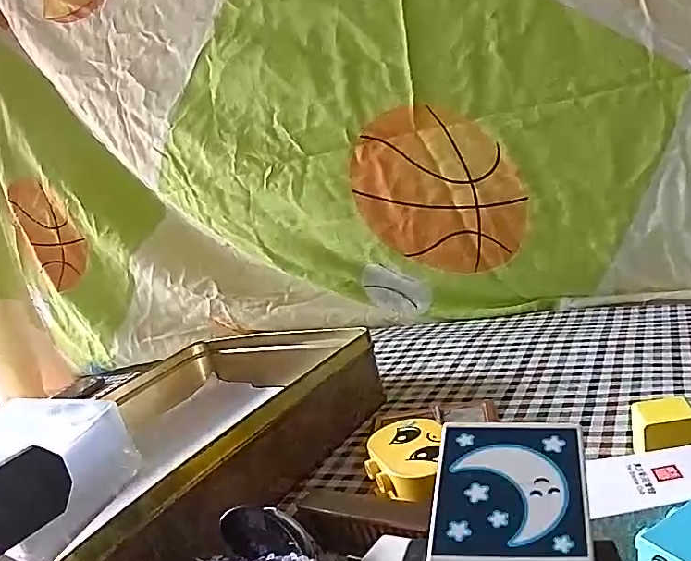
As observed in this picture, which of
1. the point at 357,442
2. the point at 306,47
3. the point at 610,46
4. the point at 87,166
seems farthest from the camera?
the point at 87,166

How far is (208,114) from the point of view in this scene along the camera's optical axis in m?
0.559

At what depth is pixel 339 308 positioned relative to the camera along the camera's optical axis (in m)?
0.590

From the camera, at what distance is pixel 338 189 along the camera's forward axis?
527mm

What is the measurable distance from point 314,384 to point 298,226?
25.1cm

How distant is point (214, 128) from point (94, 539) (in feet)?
1.436

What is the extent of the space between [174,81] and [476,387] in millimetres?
443

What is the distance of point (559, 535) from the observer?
0.296 feet

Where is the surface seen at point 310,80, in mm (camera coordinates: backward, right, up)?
(-510, -41, 186)

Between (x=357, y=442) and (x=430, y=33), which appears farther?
(x=430, y=33)

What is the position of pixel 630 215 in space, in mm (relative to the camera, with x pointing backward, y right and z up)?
(-436, 233, 63)

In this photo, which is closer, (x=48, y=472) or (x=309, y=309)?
(x=48, y=472)

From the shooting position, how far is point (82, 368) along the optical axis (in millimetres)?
735

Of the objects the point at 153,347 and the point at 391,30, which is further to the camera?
the point at 153,347

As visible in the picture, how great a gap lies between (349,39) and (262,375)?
1.001ft

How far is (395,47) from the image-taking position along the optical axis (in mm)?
476

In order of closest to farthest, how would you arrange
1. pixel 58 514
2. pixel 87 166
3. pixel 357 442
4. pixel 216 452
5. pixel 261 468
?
pixel 58 514
pixel 216 452
pixel 261 468
pixel 357 442
pixel 87 166

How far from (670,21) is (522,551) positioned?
45.8 centimetres

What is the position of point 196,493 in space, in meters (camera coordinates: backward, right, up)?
(-0.251, -0.075, -0.095)

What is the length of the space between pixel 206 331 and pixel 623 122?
0.484m

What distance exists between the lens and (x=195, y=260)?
632 mm

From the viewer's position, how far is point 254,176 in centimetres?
55.8

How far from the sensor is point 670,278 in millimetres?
440
